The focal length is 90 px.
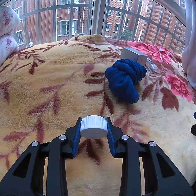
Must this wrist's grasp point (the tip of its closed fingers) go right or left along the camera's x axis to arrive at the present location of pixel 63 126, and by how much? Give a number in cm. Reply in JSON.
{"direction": "left", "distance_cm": 5.0}

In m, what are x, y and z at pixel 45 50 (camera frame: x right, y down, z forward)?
(-0.210, -0.190, 0.293)

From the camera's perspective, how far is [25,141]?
103 mm

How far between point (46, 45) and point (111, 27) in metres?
0.422

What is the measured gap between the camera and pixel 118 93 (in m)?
0.170

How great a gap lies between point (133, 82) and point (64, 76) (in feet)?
0.496

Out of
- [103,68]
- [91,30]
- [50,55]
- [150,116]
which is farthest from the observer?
[91,30]

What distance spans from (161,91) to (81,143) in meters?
0.264

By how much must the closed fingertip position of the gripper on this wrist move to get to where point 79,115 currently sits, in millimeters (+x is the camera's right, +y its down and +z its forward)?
(-26, -6, 22)

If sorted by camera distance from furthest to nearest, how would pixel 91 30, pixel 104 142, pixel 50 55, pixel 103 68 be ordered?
1. pixel 91 30
2. pixel 50 55
3. pixel 103 68
4. pixel 104 142

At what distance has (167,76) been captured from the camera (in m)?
0.306

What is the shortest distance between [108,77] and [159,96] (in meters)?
0.163

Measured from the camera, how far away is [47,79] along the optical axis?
0.606 feet

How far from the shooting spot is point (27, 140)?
10.4 cm

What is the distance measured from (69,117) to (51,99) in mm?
52

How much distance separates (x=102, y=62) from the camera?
0.271 meters

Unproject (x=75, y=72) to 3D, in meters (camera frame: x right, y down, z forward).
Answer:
(-0.055, -0.063, 0.216)

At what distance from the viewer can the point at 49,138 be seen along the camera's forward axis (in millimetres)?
119

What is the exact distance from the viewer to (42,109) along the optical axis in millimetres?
143

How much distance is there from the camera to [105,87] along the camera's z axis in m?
0.200

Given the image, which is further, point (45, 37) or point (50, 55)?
point (45, 37)

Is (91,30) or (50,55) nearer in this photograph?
(50,55)

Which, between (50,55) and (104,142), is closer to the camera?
(104,142)

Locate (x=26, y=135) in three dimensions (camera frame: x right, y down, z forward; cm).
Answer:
(-11.8, 6.3, 11.0)

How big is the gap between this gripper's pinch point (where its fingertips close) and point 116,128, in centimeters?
4.2

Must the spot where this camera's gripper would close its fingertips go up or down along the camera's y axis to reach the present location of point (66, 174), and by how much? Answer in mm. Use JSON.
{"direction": "down", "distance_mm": 61}

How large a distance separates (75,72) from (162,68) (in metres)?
0.384
